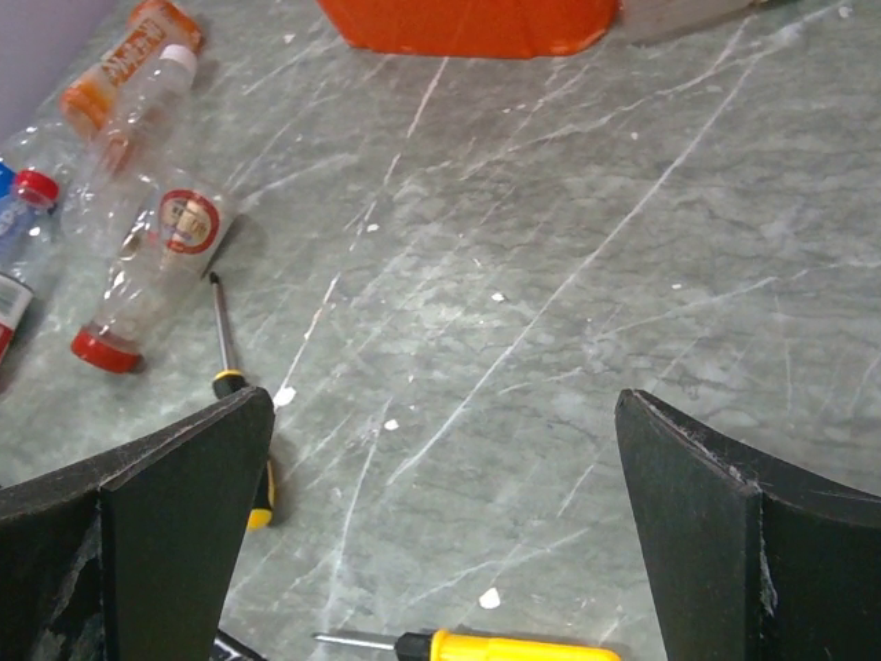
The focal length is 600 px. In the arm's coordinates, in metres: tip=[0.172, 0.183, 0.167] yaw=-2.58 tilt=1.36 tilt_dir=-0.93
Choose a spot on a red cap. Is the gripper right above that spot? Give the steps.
Red cap: pixel (92, 350)
Spot straight below the gripper: (577, 512)
Offset right in the image ≈ -0.307 m
Offset up in the image ≈ 0.116 m
Image right, in the arm's axes = (cos(yaw), sin(yaw)) = (cos(-2.58), sin(-2.58)) = (-0.846, -0.533)
Image up, in the arm's axes = (-sin(yaw), cos(yaw)) = (0.533, -0.846)
Move = offset right × image right + offset up × image up = -0.307 × (-0.846, -0.533) + 0.116 × (0.533, -0.846) = (0.322, 0.065) m
New position = tip + move = (0.172, 0.183) + (0.322, 0.065) = (0.494, 0.248) m
Length of the move = √(0.322² + 0.065²) = 0.328 m
Lined up (within 0.02 m)? 0.328 ≥ 0.02, so no
